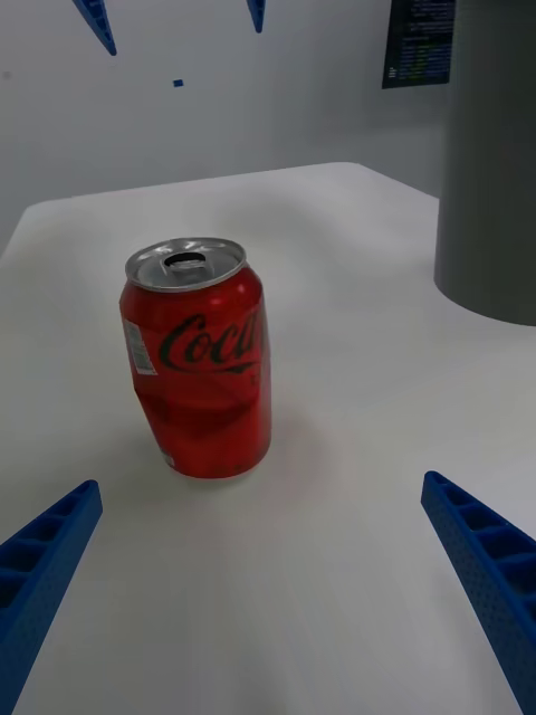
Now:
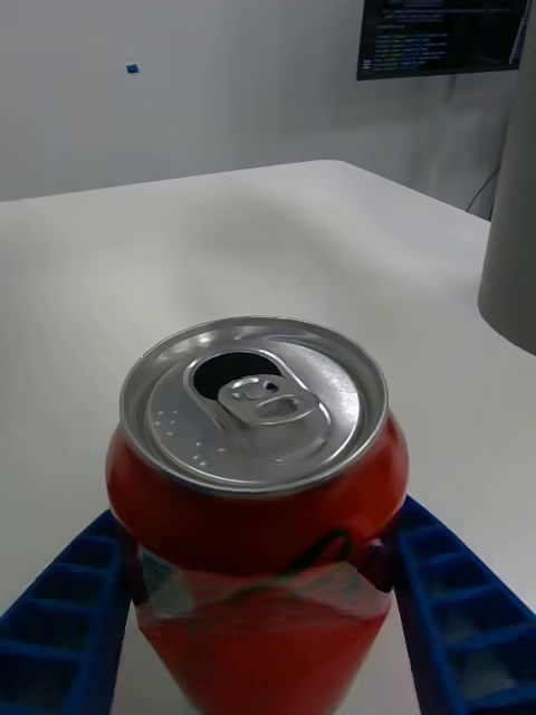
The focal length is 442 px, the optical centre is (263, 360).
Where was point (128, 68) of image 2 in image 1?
[175, 83]
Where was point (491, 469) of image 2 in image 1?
[407, 377]
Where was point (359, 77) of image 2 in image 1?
[384, 85]
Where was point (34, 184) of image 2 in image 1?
[86, 186]
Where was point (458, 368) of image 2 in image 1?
[405, 317]
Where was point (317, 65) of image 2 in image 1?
[346, 75]
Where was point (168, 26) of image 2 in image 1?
[209, 43]
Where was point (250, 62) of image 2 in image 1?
[283, 73]
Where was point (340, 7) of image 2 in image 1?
[368, 20]
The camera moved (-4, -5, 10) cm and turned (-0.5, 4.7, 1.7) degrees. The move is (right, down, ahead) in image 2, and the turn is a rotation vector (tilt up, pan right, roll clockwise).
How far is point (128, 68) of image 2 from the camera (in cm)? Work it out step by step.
Same point in image 1: (175, 83)
Lens distortion: too large to triangulate
Estimated depth ≈ 126.0 cm
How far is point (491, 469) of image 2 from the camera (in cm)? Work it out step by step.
Same point in image 1: (407, 377)
Lens distortion: small
Without the rotation = (407, 377) rotated by (0.5, -4.7, -1.7) degrees = (368, 369)
Shift in x = 368 − 491 = -123 px
Pixels from centre = 368 − 263 = 105 px
Depth = (focal length × move right − pixels from centre × move ahead) / shift = (442 × (-4) − 105 × 10) / (-123) = (-1768 − 1050) / (-123) = -2818 / (-123) = 22.9 cm
